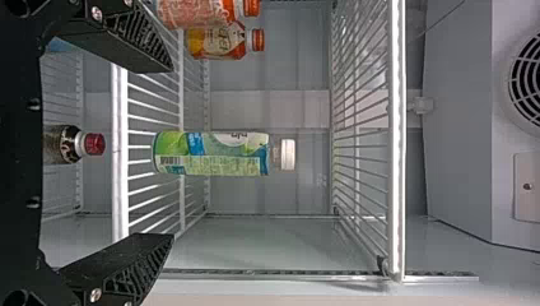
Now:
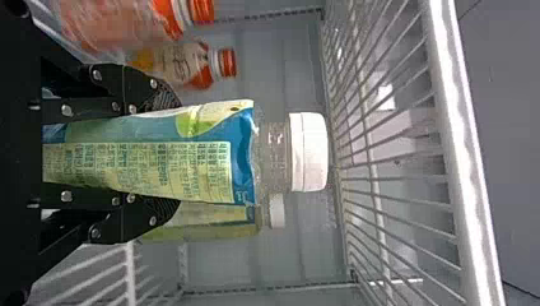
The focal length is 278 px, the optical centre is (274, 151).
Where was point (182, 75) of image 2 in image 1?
[224, 48]
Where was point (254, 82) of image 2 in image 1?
[273, 54]
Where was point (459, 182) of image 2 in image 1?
[391, 130]
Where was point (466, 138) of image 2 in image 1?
[398, 107]
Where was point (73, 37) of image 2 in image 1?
[164, 19]
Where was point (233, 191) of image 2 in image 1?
moved
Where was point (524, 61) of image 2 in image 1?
[474, 62]
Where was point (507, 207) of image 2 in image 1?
[450, 167]
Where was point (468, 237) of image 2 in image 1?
[391, 157]
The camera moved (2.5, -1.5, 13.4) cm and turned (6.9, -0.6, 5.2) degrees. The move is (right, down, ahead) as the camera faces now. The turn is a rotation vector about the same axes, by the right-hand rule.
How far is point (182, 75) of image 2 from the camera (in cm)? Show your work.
In image 1: (224, 48)
Lens distortion: small
Without the rotation = (224, 48) rotated by (-6.9, 0.6, -5.2) degrees = (221, 89)
Parallax in x = 221 − 182 = 39 px
Pixels from centre = 221 − 274 = -53 px
Depth = (focal length × move right − pixels from centre × move ahead) ÷ parallax = (278 × 2.5 − (-53) × 13.4) ÷ 39 = (695 − (-710.2)) ÷ 39 = 1405.2 ÷ 39 = 36.0 cm
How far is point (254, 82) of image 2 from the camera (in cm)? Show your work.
In image 1: (273, 54)
Lens distortion: small
Without the rotation = (273, 54) rotated by (-6.9, 0.6, -5.2) degrees = (269, 91)
Parallax in x = 269 − 254 = 15 px
Pixels from centre = 269 − 274 = -5 px
Depth = (focal length × move right − pixels from centre × move ahead) ÷ parallax = (278 × 2.5 − (-5) × 13.4) ÷ 15 = (695 − (-67)) ÷ 15 = 762 ÷ 15 = 50.8 cm
